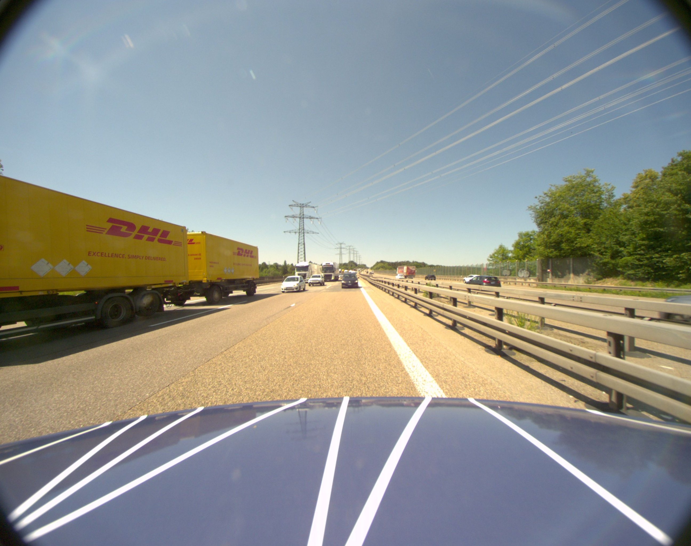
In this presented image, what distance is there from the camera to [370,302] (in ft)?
43.7

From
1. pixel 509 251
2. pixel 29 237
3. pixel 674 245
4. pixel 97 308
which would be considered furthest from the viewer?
pixel 509 251

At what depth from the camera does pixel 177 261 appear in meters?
10.8

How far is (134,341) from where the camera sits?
655cm

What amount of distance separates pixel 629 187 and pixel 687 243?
64.1 ft

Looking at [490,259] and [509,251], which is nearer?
[509,251]

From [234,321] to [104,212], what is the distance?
5.26 metres

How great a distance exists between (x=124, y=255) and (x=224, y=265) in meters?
6.55

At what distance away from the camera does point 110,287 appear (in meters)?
7.78

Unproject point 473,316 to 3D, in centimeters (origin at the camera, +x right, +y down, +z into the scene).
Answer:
(469, 150, 902)

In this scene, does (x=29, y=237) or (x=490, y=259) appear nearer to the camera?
(x=29, y=237)

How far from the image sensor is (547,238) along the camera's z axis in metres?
31.3

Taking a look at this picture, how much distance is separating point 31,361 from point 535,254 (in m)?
43.5

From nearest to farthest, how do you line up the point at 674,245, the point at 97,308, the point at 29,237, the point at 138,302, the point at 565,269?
the point at 29,237, the point at 97,308, the point at 138,302, the point at 674,245, the point at 565,269

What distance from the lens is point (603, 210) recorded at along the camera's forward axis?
98.2ft

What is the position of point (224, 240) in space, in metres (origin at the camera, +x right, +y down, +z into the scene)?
(-7.53, -2.18, 14.94)

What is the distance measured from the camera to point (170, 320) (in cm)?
975

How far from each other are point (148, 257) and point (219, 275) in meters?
4.99

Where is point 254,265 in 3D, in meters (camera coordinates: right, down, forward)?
(-7.35, -0.77, 19.37)

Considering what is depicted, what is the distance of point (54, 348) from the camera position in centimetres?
623

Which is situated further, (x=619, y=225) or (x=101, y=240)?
(x=619, y=225)

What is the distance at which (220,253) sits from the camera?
14461 millimetres

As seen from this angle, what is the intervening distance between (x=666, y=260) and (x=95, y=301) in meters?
36.3
